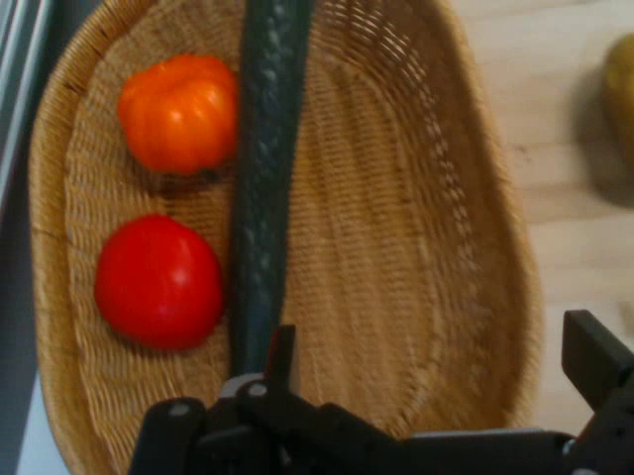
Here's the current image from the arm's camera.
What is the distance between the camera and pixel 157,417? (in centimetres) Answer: Roughly 12.0 centimetres from the viewpoint.
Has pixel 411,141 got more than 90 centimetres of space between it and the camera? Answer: No
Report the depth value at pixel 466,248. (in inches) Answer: About 13.5 inches from the camera.
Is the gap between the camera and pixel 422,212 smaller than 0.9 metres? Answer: Yes
